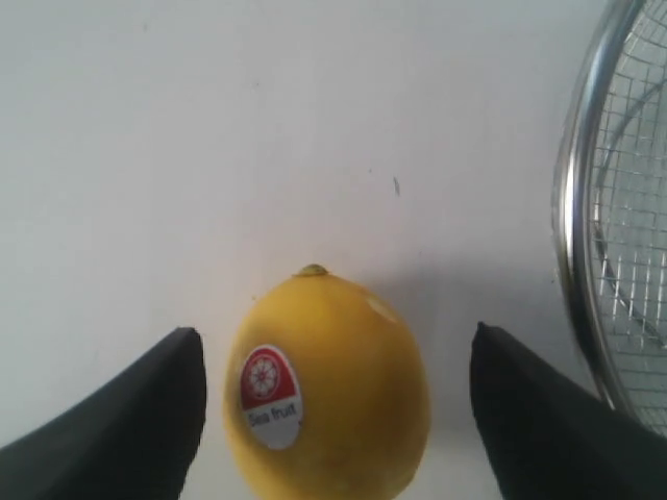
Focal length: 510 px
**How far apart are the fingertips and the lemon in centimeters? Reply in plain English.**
From the fingertips, the distance to the lemon comes to 1 cm.

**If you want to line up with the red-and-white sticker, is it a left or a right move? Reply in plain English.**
With the gripper as reference, the red-and-white sticker sits to the left.

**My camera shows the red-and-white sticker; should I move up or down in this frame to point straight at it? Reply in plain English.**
Aiming the end effector at the red-and-white sticker requires, in the camera image, a move down.

